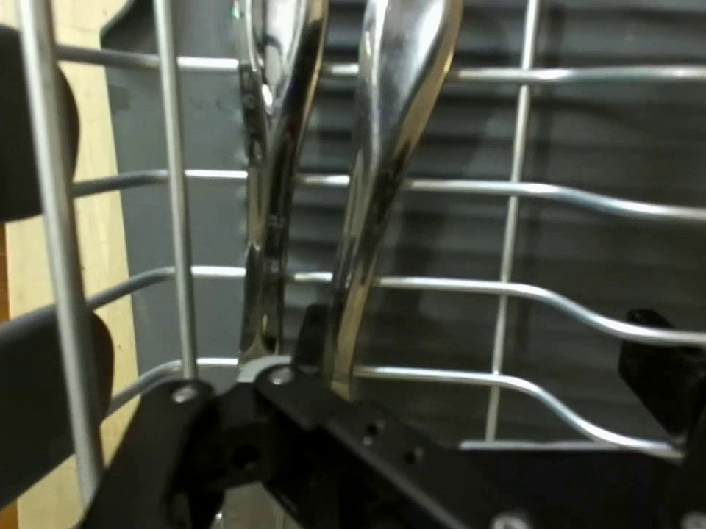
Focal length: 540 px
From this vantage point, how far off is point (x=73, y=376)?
The picture puts point (x=73, y=376) at a depth of 0.103 m.
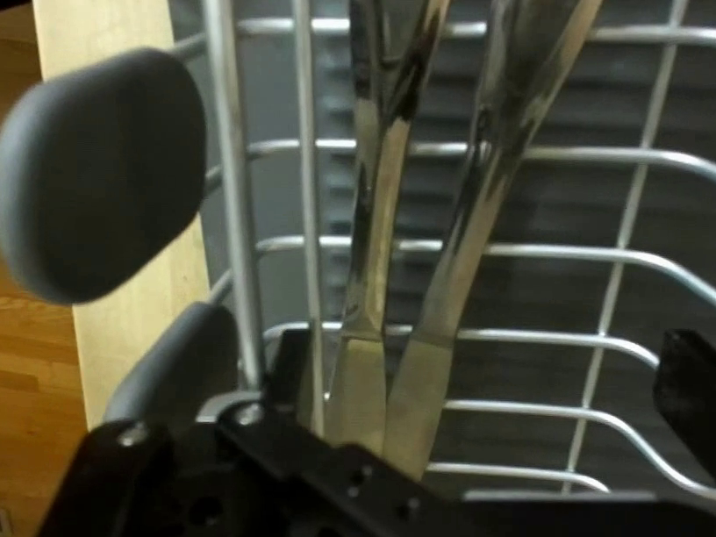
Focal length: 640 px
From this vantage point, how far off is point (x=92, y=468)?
The picture puts point (x=92, y=468) at a depth of 0.098 m.
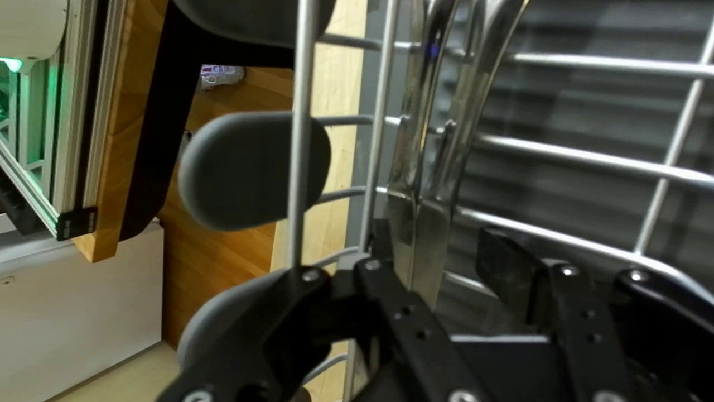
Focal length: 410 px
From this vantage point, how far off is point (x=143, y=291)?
The picture puts point (x=143, y=291) at a depth of 2.108 m.
